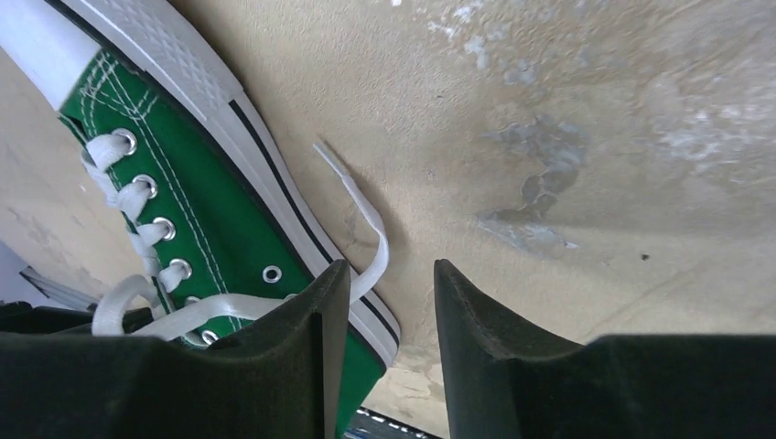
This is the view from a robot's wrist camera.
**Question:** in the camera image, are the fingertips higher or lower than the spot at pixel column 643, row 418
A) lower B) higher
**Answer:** B)

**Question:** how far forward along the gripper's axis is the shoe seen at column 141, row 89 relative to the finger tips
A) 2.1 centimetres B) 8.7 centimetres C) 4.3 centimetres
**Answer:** C)

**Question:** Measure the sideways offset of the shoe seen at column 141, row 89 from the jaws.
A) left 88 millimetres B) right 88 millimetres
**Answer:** A)

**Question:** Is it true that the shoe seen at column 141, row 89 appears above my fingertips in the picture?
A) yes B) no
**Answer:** A)

